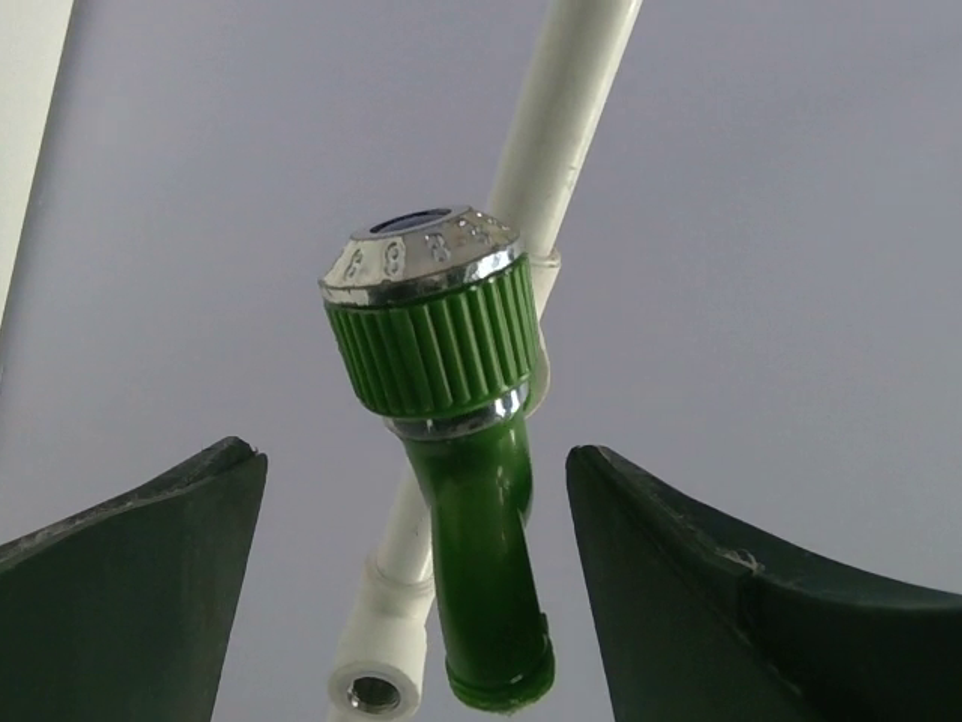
- What's the remaining forward stroke to the white pipe at (586, 30) (cm)? Number only.
= 9.8
- How far must I translate sideways so my jaws align with the green tap (cm)? Number only. Count right as positive.
= 0.3
- How far do the fingertips need to slide left or right to match up with the white pipe at (586, 30) (cm)? Number only. Positive means right.
= 4.6
